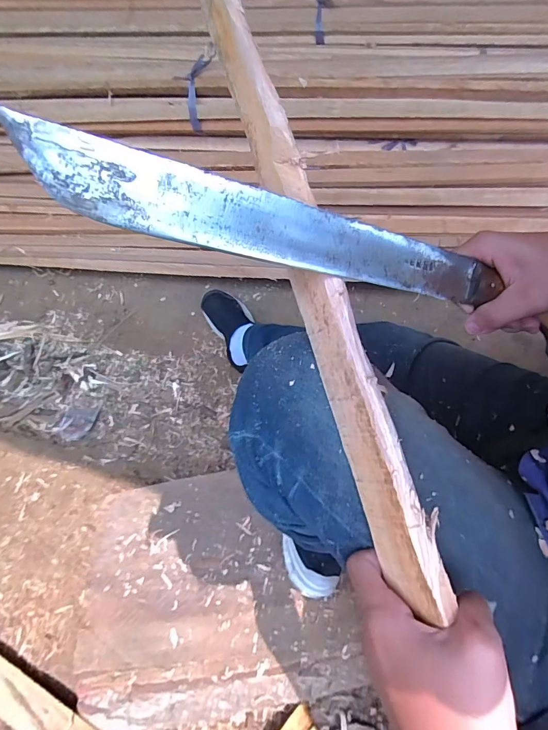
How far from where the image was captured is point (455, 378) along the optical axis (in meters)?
0.551

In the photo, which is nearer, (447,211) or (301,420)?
(301,420)

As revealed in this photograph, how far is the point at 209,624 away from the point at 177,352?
23.87 inches

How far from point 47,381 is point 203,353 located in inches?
15.98

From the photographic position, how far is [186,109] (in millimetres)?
769

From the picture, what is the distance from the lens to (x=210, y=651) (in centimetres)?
69.2

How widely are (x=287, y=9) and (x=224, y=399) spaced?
0.956m

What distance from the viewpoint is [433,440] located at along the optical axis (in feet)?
1.047

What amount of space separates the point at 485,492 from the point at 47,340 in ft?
3.911

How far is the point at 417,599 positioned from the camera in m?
0.269

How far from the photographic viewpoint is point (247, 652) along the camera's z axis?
683 mm

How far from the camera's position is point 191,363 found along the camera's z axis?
3.553 ft

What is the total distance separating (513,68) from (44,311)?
4.346 ft

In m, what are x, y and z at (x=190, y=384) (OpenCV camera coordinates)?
(-0.207, 0.029, 1.080)

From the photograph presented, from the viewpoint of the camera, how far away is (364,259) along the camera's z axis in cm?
25.4

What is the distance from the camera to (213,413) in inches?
41.19

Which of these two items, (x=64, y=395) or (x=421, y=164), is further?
(x=64, y=395)

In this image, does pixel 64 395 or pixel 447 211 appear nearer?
pixel 447 211

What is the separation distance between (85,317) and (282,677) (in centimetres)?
94.5

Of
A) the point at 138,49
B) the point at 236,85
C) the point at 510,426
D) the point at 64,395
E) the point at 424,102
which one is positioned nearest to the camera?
the point at 236,85

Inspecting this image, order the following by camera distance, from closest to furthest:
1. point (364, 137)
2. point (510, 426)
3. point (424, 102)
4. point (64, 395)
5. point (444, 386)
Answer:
point (510, 426), point (444, 386), point (424, 102), point (364, 137), point (64, 395)

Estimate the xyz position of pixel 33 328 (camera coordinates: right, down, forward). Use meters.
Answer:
(-0.679, -0.132, 1.205)

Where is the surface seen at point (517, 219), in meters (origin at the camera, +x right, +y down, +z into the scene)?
(0.503, -0.304, 0.703)
